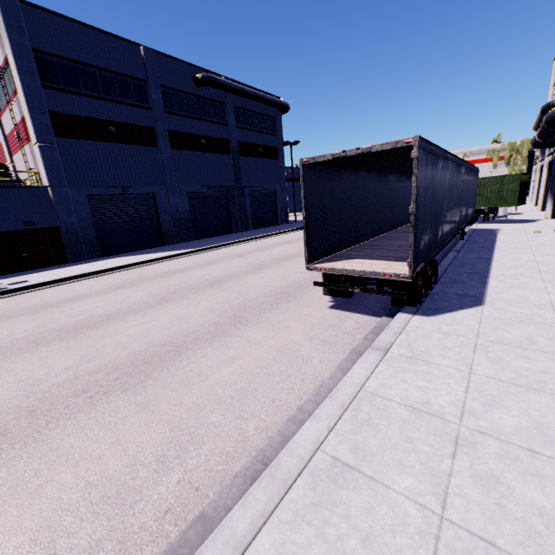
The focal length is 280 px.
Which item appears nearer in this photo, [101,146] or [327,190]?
[327,190]

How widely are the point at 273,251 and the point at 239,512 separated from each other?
16256 mm

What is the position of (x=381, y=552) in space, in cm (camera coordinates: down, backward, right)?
(222, -224, 84)

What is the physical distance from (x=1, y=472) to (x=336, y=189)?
8990 millimetres

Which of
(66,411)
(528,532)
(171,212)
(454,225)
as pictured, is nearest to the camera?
(528,532)

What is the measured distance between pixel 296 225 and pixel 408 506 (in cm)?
3242

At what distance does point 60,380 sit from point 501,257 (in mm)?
14563

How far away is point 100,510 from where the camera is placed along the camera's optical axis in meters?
3.00

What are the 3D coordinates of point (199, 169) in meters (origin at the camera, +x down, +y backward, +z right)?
(-10.07, -25.89, -7.24)

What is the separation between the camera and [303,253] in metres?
16.6

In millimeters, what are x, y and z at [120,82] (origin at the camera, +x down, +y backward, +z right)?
(-14119, -20125, -11415)

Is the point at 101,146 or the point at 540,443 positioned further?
the point at 101,146

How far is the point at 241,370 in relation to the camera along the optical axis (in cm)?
533

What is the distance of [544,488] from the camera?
260cm

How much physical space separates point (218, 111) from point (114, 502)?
30578mm

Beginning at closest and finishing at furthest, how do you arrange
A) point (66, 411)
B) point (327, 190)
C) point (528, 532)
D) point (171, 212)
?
point (528, 532) → point (66, 411) → point (327, 190) → point (171, 212)

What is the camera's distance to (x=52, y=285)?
13406mm

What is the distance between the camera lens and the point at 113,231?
21.0 metres

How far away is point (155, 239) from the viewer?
23.6 m

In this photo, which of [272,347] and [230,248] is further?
[230,248]

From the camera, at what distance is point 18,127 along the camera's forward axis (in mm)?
18859

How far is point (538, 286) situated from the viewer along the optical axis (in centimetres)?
760

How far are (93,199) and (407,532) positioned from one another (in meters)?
23.7
